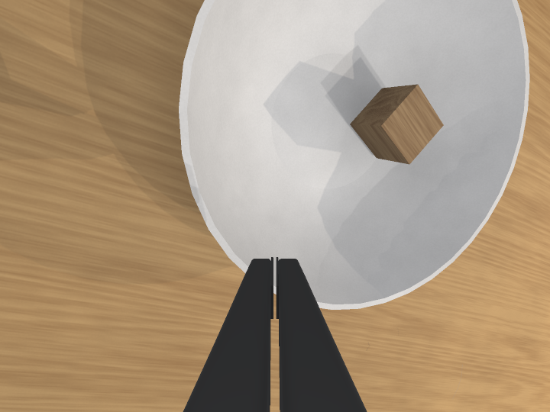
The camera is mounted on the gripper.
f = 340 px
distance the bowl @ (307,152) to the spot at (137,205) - 10 centimeters
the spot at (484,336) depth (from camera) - 31 centimeters
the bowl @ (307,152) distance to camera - 20 centimeters
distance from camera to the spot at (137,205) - 18 centimeters
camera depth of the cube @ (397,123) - 18 centimeters
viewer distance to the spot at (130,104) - 17 centimeters
